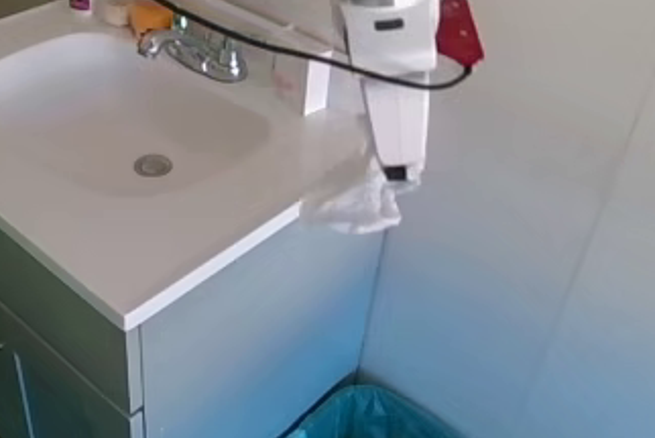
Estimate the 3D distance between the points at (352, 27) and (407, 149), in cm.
10.4
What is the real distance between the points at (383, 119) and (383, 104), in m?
0.012
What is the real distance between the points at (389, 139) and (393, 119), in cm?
1.8
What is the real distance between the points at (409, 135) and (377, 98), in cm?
4.0
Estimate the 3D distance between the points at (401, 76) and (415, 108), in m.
0.027
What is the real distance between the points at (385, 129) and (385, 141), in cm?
1.1
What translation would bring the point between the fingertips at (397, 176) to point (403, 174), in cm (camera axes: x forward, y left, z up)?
-1.3, -0.3, 0.2
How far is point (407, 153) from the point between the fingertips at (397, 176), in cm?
14.6
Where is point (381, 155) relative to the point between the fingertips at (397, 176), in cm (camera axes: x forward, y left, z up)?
-13.9, 4.1, 1.7
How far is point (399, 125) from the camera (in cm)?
61.1
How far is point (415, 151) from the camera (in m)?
0.623
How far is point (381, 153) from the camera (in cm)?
62.8
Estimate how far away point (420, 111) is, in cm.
60.3
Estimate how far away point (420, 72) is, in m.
0.600
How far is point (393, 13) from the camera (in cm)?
60.6
